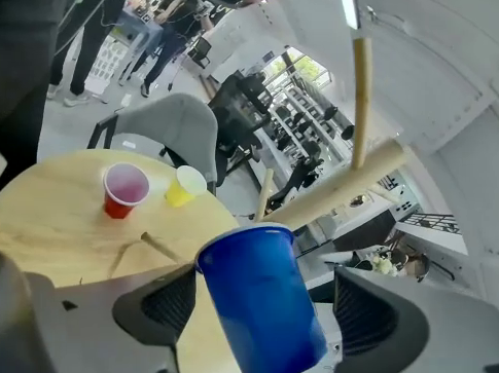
- Straight-line distance, the pink-red cup located at (x=126, y=183) to the yellow cup located at (x=187, y=185)? [centimetres]
= 11.7
- wondering how long the yellow cup located at (x=187, y=185) is
[centimetres]
= 9.6
- Looking at this photo, what's the depth of the pink-red cup located at (x=126, y=183)? [centimetres]
= 22.4
